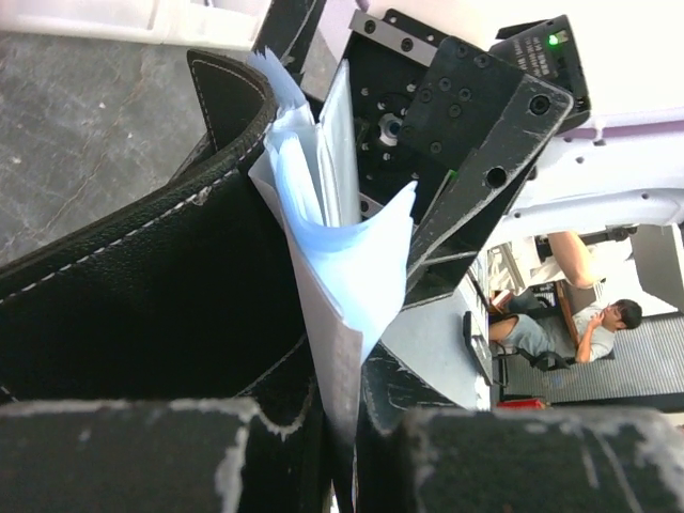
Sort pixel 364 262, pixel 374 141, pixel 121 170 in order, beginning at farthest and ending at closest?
pixel 121 170 > pixel 374 141 > pixel 364 262

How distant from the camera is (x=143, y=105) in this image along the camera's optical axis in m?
0.324

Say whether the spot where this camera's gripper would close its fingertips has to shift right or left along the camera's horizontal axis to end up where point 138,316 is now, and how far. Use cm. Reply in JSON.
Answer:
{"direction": "left", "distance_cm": 4.3}

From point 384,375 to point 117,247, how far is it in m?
0.059

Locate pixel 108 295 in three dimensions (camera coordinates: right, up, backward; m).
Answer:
(-0.047, -0.008, -0.094)

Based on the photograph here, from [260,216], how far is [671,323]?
463.2 centimetres

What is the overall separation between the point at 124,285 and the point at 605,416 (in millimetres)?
89

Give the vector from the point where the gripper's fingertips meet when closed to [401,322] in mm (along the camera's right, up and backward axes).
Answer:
(80, -69, -470)

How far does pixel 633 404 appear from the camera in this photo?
3.732 m

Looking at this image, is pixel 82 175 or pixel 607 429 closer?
pixel 607 429

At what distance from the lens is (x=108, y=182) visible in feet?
0.937

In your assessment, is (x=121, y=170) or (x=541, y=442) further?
(x=121, y=170)

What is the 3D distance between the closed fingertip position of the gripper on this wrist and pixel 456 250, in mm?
80

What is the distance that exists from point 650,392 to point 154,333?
14.935 ft

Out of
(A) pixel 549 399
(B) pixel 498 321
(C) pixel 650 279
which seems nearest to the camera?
(C) pixel 650 279

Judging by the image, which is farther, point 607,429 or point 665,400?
point 665,400

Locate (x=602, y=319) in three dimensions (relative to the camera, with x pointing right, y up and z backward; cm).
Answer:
(183.8, -44.2, -321.9)

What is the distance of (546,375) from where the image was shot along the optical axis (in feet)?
12.967

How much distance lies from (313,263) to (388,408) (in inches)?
1.08

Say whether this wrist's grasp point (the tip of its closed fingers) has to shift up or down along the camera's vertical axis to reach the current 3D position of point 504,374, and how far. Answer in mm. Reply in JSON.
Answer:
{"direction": "down", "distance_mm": 1017}

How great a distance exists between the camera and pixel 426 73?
20.5 centimetres

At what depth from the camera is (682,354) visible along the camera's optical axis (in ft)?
12.145

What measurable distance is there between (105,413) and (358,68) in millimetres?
219

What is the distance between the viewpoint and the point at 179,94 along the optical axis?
35.6 cm

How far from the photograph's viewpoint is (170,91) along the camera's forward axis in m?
0.349

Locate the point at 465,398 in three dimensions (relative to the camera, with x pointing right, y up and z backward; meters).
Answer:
(0.211, -0.242, -0.785)

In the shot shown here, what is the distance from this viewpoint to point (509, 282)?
4.876 feet
